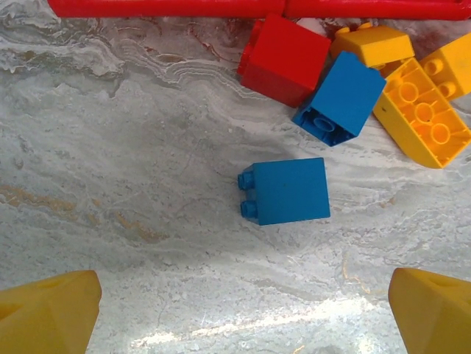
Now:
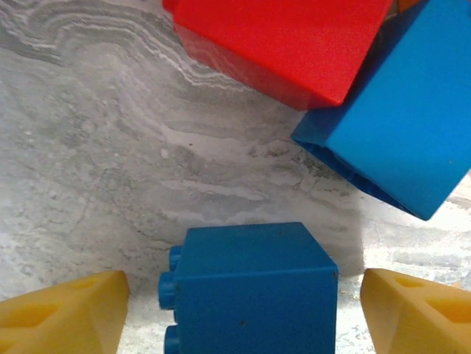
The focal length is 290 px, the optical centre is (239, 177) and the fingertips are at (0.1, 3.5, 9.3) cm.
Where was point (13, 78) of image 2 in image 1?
[157, 96]
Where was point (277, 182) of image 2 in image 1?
[287, 143]
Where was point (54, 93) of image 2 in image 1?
[176, 102]
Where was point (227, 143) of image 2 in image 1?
[260, 124]
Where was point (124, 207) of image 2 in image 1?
[209, 159]
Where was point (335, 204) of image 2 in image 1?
[318, 154]
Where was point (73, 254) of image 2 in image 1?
[181, 187]
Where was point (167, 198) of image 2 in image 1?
[232, 153]
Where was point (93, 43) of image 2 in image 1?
[196, 80]
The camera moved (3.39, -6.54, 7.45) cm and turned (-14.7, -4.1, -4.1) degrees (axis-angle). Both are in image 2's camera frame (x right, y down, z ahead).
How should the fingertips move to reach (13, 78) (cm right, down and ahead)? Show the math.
In image 1: (157, 96)
Lens distortion: small
Corrected for the turn = (157, 96) rotated by (14.7, 4.1, 4.1) degrees = (180, 4)
Parallax in x = 180 − 13 = 167 px
Pixels from centre = 180 − 239 = -59 px
Depth = (focal length × move right − pixels from centre × move ahead) / parallax = (290 × 3.39 − (-59) × 7.45) / 167 = (983.1 − (-439.55)) / 167 = 1422.65 / 167 = 8.5 cm
Right of the camera = (x − centre x) × depth / focal length = (13 − 239) × 8.5 / 290 = -6.6 cm
Down from the camera = (y − centre y) × depth / focal length = (78 − 177) × 8.5 / 290 = -2.9 cm
From the fingertips = (right, down, depth) − fingertips = (-6.6, -2.9, 8.5) − (0.1, 3.5, 9.3) = (-6.7, -6.4, -0.8) cm
Is that point where the fingertips would close? no
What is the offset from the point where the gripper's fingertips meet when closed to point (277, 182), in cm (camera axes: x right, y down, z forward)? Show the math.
In image 1: (287, 143)
Lens distortion: small
Corrected for the turn = (287, 143) rotated by (14.7, 4.1, 4.1) degrees = (318, 67)
Parallax in y = 67 − 182 = -115 px
Pixels from centre = 67 − 177 = -110 px
Depth = (focal length × move down − pixels from centre × move ahead) / parallax = (290 × (-6.54) − (-110) × 7.45) / (-115) = (-1896.6 − (-819.5)) / (-115) = -1077.1 / (-115) = 9.4 cm
Right of the camera = (x − centre x) × depth / focal length = (277 − 239) × 9.4 / 290 = 1.2 cm
Down from the camera = (y − centre y) × depth / focal length = (182 − 177) × 9.4 / 290 = 0.2 cm
From the fingertips = (right, down, depth) − fingertips = (1.2, 0.2, 9.4) − (0.1, 3.5, 9.3) = (1.1, -3.3, 0.1) cm
Is that point where the fingertips would close? no
